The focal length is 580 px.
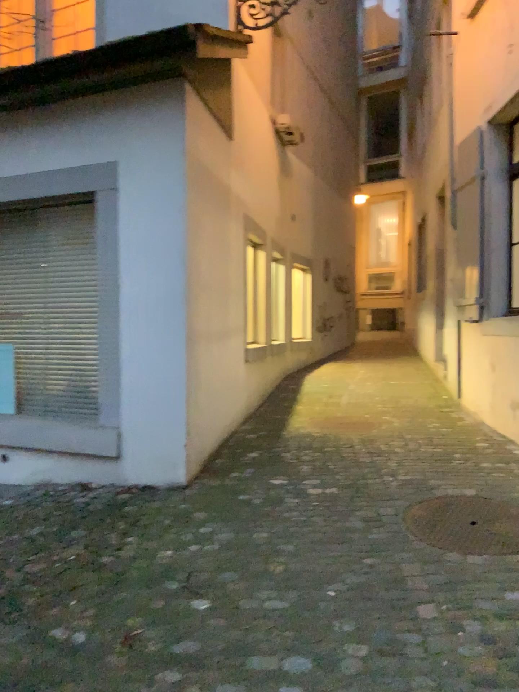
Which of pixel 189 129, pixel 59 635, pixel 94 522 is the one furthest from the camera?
pixel 189 129

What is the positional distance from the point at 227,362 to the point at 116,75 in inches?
89.1

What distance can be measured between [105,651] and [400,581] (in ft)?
4.21

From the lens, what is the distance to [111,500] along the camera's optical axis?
3744 millimetres

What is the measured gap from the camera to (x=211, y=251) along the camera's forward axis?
4.52m

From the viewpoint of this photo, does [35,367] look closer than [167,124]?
No

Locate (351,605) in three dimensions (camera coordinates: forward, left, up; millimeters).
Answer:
(2412, -390, -1120)

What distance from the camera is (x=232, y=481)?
393 cm

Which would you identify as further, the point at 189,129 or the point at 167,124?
the point at 189,129

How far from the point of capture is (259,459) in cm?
438

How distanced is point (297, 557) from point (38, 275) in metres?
3.04

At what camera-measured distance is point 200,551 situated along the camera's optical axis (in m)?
2.93

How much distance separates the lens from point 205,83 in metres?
4.48

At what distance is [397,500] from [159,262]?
2.16 metres

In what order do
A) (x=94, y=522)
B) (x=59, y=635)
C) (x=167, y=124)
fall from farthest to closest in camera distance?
1. (x=167, y=124)
2. (x=94, y=522)
3. (x=59, y=635)

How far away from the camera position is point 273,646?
2.18 meters

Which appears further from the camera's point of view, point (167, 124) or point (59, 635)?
point (167, 124)

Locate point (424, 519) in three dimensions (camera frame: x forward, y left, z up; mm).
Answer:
(3195, -922, -1003)

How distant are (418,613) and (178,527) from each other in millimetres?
1424

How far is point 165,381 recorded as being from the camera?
387cm

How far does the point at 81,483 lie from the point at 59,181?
2216 millimetres

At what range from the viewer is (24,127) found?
4.26 metres

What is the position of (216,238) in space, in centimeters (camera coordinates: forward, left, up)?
(456, 33, 80)
